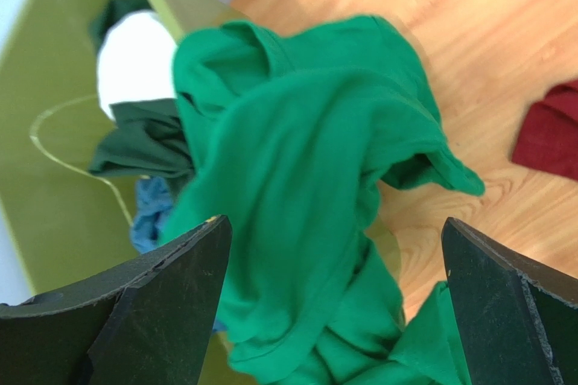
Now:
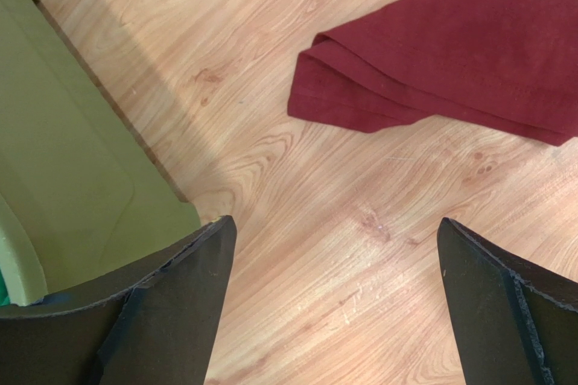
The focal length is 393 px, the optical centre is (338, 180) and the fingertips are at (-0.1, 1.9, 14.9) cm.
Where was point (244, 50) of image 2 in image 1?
[466, 94]
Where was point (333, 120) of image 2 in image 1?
[565, 172]
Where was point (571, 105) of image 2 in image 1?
out of view
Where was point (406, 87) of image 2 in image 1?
out of view
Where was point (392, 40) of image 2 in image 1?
out of view
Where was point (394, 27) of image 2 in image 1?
out of view
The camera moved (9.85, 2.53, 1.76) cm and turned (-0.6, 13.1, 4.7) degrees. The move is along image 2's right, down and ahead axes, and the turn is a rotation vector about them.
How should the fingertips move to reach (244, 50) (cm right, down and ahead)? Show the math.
In image 1: (466, 94)
Lens distortion: small
With the camera's turn undone = (466, 94) rotated by (0.6, -13.1, -4.7) degrees = (365, 87)
Parallax in x = 365 − 244 = 121 px
Pixels from centre = 365 − 338 = 27 px
Depth = (focal length × move right − pixels from centre × move ahead) ÷ parallax = (393 × 9.85 − 27 × 1.76) ÷ 121 = (3871.05 − 47.52) ÷ 121 = 3823.53 ÷ 121 = 31.6 cm
Right of the camera ≈ -7.6 cm
Down from the camera ≈ -10.6 cm
From the fingertips = (right, down, depth) − fingertips = (-7.6, -10.6, 31.6) − (-0.1, 1.9, 14.9) = (-7.5, -12.5, 16.7) cm
Would closing now pinch that exact spot? no
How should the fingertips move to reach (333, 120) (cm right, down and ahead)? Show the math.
In image 1: (565, 172)
Lens distortion: small
With the camera's turn undone = (565, 172) rotated by (0.6, -13.1, -4.7) degrees = (456, 155)
Parallax in x = 456 − 333 = 123 px
Pixels from centre = 456 − 338 = 118 px
Depth = (focal length × move right − pixels from centre × move ahead) ÷ parallax = (393 × 9.85 − 118 × 1.76) ÷ 123 = (3871.05 − 207.68) ÷ 123 = 3663.37 ÷ 123 = 29.8 cm
Right of the camera = (x − centre x) × depth ÷ focal length = (333 − 338) × 29.8 ÷ 393 = -0.4 cm
Down from the camera = (y − centre y) × depth ÷ focal length = (120 − 180) × 29.8 ÷ 393 = -4.5 cm
From the fingertips = (right, down, depth) − fingertips = (-0.4, -4.5, 29.8) − (-0.1, 1.9, 14.9) = (-0.3, -6.4, 14.9) cm
Would closing now pinch that exact spot? no
